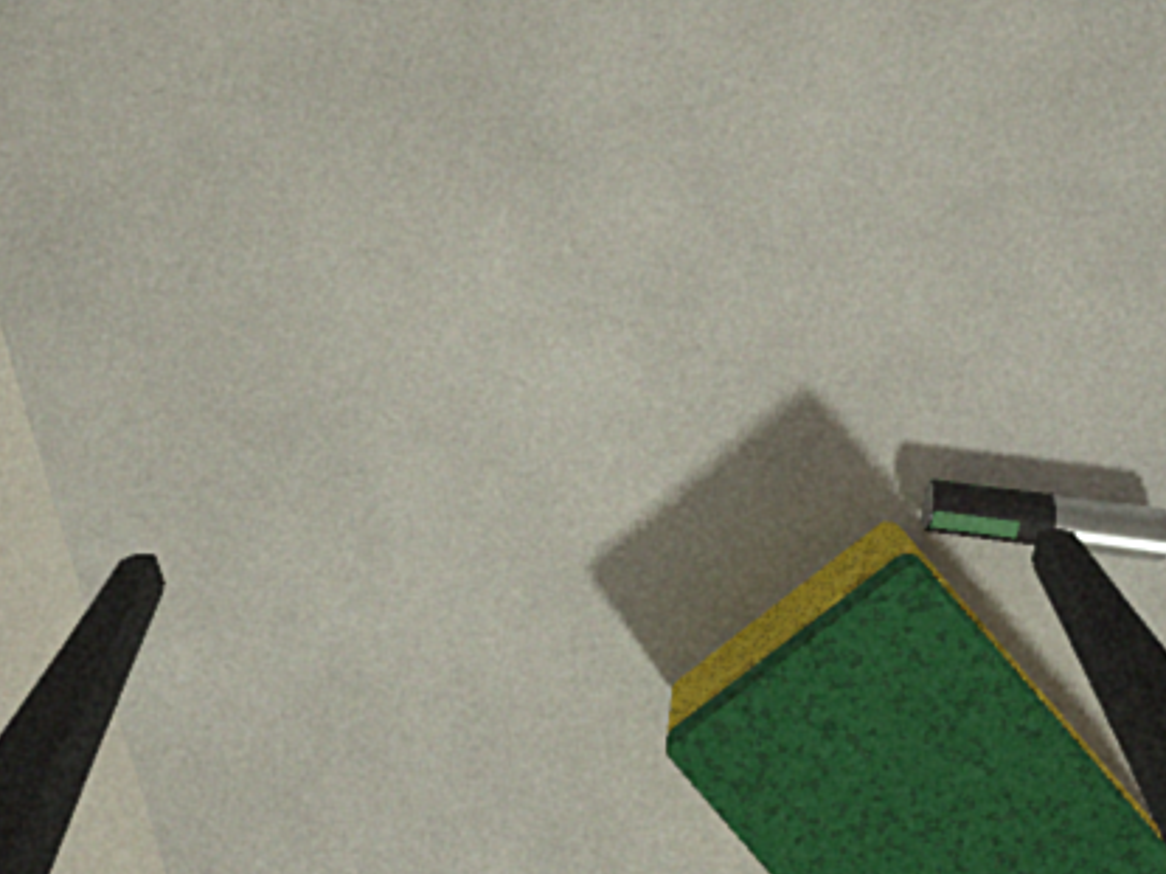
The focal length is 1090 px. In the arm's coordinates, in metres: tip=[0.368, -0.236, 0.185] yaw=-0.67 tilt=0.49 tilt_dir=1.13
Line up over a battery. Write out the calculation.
Battery: pixel (1035, 510)
Going straight down, the gripper lands at: (650, 418)
Error right in the picture ~ 0.073 m
Error up in the picture ~ -0.017 m
Picture right, in the arm's axes = (cos(yaw), sin(yaw)) = (cos(-0.67), sin(-0.67)) = (0.784, -0.621)
Picture up, in the arm's axes = (-sin(yaw), cos(yaw)) = (0.621, 0.784)
Move = error right * picture right + error up * picture up = 0.073 * (0.784, -0.621) + (-0.017) * (0.621, 0.784) = (0.047, -0.059) m
Goal = tip + move = (0.368, -0.236) + (0.047, -0.059) = (0.415, -0.295) m
Distance to move = sqrt(0.047**2 + (-0.059)**2) = 0.075 m
Lined up before the move (within 0.02 m)? 0.075 >= 0.02, so no
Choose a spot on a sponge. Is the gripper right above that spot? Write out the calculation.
Sponge: pixel (934, 816)
Going straight down, the gripper lands at: (650, 418)
Error right in the picture ~ 0.052 m
Error up in the picture ~ -0.069 m
Picture right, in the arm's axes = (cos(yaw), sin(yaw)) = (cos(-0.67), sin(-0.67)) = (0.784, -0.621)
Picture up, in the arm's axes = (-sin(yaw), cos(yaw)) = (0.621, 0.784)
Move = error right * picture right + error up * picture up = 0.052 * (0.784, -0.621) + (-0.069) * (0.621, 0.784) = (-0.002, -0.086) m
Goal = tip + move = (0.368, -0.236) + (-0.002, -0.086) = (0.366, -0.322) m
Distance to move = sqrt((-0.002)**2 + (-0.086)**2) = 0.086 m
Lined up (within 0.02 m)? 0.086 >= 0.02, so no
